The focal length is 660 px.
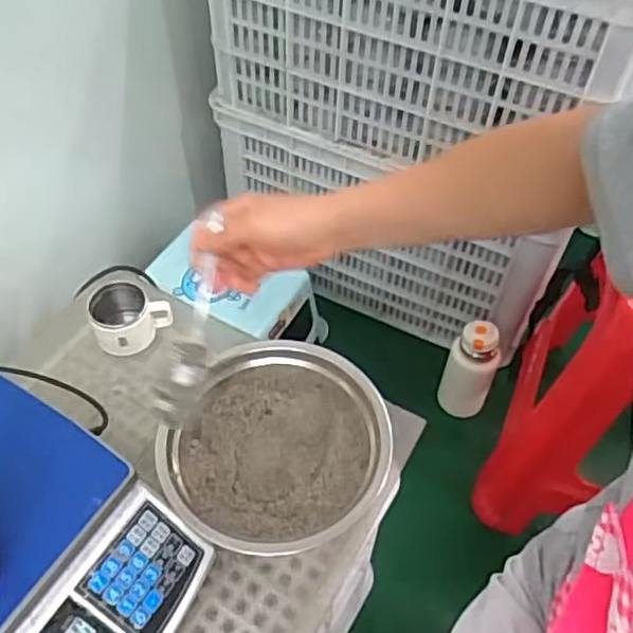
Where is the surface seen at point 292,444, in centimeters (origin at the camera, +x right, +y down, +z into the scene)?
(-2.5, 13.4, 69.1)

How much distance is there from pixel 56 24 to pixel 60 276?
0.454 meters

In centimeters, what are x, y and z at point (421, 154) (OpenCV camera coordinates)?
(15.5, -23.9, 96.9)

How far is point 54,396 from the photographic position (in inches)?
28.74

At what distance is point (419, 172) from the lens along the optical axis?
1.718 ft

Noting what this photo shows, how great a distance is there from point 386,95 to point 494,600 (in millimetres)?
676

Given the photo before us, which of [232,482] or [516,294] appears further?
[516,294]

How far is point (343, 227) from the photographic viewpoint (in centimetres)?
54.3

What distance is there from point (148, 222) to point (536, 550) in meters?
0.986

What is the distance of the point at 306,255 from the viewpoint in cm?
56.6

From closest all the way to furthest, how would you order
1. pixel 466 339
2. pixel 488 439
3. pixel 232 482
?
pixel 232 482 → pixel 466 339 → pixel 488 439

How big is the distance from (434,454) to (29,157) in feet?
2.862

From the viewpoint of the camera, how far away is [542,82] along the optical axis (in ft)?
2.635

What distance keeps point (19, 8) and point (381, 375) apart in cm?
81.2

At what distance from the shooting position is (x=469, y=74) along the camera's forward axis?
2.744 feet

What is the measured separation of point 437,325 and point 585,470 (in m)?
0.421

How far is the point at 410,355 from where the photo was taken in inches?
47.72

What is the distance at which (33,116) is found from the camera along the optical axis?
1112mm

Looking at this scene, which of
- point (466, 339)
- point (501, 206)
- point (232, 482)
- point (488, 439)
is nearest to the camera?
point (501, 206)

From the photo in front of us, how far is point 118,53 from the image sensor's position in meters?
1.057

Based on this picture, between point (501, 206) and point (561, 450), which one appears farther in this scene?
point (561, 450)

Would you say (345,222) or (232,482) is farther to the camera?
(232,482)

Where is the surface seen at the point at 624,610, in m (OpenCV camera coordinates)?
(0.121, 0.116, 0.260)
